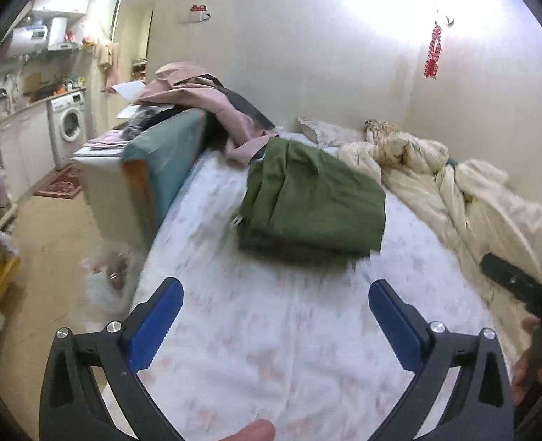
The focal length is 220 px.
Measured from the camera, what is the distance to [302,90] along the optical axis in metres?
1.225

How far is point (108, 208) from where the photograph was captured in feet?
1.896

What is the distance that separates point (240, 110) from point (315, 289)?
751mm

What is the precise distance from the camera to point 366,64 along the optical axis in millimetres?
1108

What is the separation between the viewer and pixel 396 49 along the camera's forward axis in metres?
1.010

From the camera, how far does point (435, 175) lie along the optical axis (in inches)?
29.37

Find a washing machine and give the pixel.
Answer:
[70,126]

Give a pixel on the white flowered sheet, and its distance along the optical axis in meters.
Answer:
[260, 337], 0.291 meters

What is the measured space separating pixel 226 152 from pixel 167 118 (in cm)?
24.7

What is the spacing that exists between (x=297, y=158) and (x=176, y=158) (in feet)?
0.914

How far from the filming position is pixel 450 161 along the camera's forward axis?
72.3 centimetres

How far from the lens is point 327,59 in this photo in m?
1.099

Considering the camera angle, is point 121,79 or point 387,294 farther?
point 121,79

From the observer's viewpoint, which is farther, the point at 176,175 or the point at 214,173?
the point at 214,173

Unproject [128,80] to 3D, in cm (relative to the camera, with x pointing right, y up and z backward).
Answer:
(-194.3, 187.1, -202.2)

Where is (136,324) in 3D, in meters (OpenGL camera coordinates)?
(-0.055, -0.042, -0.069)

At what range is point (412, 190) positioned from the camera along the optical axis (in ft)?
2.422

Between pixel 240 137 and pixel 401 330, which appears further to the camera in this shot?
pixel 240 137

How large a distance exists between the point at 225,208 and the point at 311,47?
1.245m
